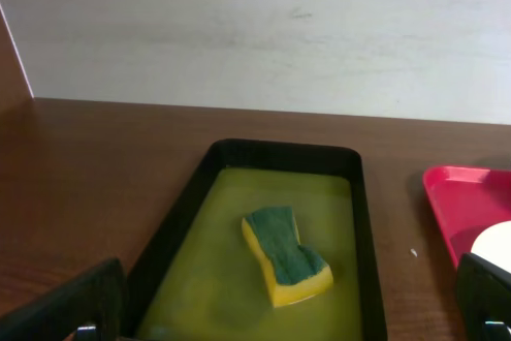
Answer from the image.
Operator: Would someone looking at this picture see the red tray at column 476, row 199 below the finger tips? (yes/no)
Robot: No.
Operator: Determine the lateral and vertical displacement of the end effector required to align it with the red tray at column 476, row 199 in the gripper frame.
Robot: Shift 0.225 meters right and 0.157 meters down.
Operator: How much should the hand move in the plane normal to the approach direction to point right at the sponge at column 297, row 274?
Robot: You'd move 0.004 meters right and 0.133 meters down.
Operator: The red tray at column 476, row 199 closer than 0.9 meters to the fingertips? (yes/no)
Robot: yes
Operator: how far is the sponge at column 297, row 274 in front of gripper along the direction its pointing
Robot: Something like 0.130 meters.
